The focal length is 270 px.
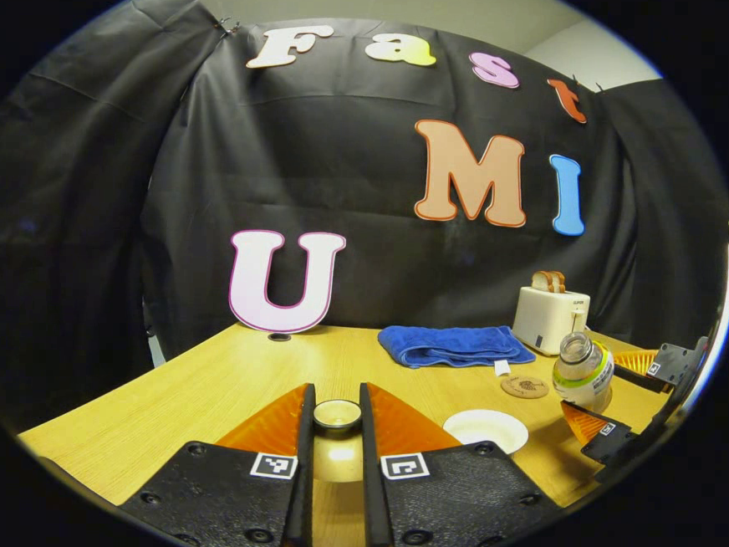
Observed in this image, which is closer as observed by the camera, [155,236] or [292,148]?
[155,236]

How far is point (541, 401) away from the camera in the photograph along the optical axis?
300 mm

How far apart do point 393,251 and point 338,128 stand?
0.415m

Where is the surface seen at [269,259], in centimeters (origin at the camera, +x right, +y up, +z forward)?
(-24.6, 4.1, 66.5)

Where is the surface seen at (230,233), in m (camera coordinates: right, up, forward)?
(-0.357, 0.121, 0.644)

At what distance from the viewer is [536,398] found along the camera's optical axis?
1.019 ft

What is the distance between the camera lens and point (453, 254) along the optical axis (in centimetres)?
68.2

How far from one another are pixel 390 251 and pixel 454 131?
0.430 m

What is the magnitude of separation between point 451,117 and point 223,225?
0.738 metres

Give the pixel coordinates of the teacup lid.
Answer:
[337, 414]

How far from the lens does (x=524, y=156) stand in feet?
2.070

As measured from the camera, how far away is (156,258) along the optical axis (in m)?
0.523

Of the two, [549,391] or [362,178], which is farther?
[362,178]

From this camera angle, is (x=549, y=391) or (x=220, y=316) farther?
(x=220, y=316)

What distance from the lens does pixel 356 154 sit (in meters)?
0.648

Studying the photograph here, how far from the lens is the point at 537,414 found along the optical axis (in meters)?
0.265

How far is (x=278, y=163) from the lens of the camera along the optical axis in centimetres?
64.3

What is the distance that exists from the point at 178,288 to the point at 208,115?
1.861 ft
